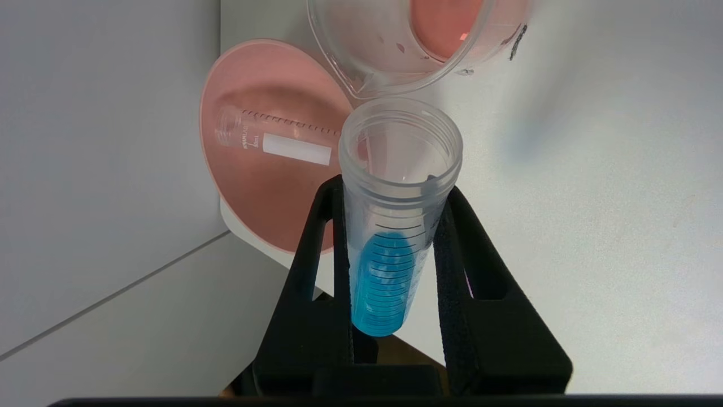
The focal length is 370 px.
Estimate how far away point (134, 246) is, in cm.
34.7
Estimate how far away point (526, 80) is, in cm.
22.2
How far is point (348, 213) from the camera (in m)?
0.114
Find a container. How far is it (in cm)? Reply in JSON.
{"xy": [407, 45], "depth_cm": 22.6}
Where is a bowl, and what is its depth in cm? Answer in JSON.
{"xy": [265, 187], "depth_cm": 31.0}
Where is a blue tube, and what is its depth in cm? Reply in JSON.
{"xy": [395, 226], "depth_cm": 10.5}
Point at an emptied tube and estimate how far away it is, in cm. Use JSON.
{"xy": [270, 139], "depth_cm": 26.4}
